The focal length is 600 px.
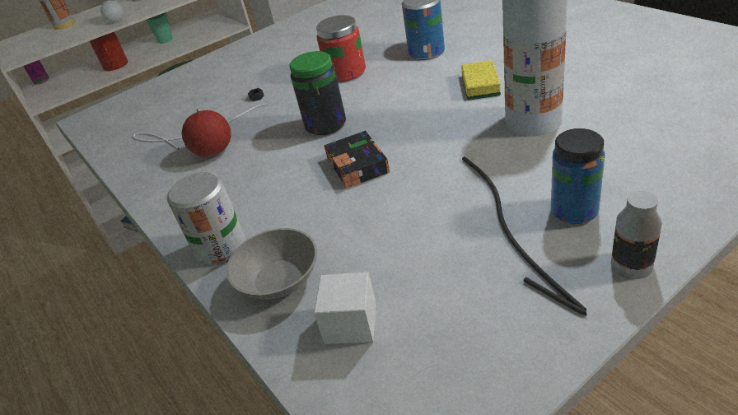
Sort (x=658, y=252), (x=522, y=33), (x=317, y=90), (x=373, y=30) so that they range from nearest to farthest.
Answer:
(x=658, y=252), (x=522, y=33), (x=317, y=90), (x=373, y=30)

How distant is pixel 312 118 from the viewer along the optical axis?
1.005 m

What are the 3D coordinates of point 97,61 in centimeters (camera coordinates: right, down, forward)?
(-93.6, -50.4, 205.2)

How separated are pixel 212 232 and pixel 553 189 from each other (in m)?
0.444

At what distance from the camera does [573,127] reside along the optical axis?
92.6 centimetres

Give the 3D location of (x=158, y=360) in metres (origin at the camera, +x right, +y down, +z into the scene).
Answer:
(-0.631, 0.458, 1.786)

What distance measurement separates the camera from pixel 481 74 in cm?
104.7

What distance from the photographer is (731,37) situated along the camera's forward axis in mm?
1050

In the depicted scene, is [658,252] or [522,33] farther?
[522,33]

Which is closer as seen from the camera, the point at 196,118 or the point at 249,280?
the point at 249,280

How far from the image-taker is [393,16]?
1.367 metres

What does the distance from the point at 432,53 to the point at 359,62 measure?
14.4 centimetres

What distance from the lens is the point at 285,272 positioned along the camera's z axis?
0.782m

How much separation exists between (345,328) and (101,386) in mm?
1378

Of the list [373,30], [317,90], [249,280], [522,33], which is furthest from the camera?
[373,30]

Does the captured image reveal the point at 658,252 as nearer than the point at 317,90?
Yes

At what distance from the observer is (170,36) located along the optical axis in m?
2.079

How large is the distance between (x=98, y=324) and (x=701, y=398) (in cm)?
175.8

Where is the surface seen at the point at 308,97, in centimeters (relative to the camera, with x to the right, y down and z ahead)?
(-9.9, -18.1, 97.8)

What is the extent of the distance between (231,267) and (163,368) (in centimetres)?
115.6

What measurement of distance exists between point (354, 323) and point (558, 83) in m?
0.482

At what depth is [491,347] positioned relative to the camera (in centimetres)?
64.5

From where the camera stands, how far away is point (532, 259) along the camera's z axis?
724mm
